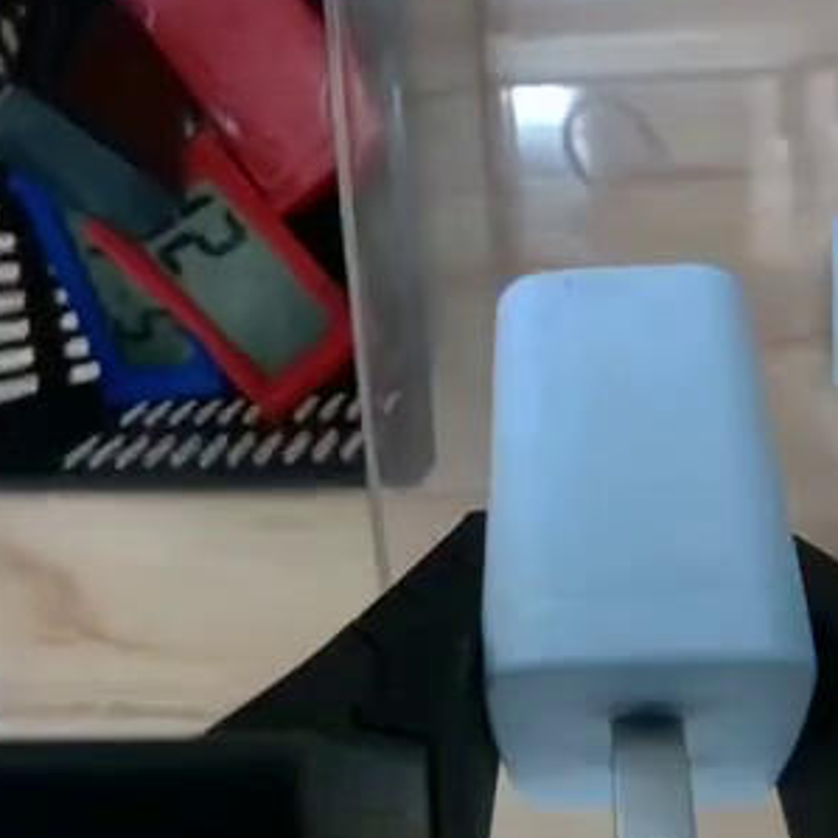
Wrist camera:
The pale blue charger block lies at roughly 81 millimeters from the camera.
The span of the pale blue charger block from edge to edge is 27 millimeters.
